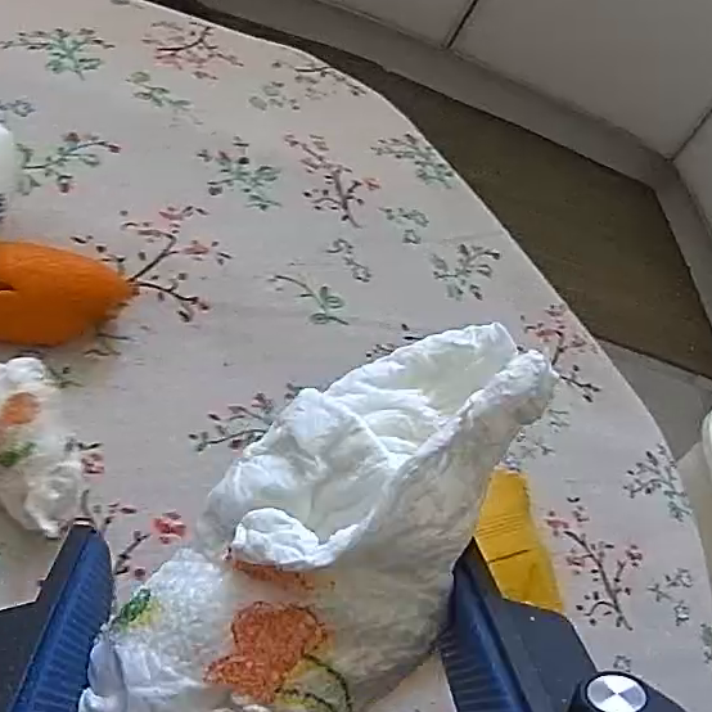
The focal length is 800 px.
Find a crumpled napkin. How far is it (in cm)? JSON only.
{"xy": [314, 580], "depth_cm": 9.5}
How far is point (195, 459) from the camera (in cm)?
26.5
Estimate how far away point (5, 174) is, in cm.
26.4
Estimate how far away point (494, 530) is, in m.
0.26
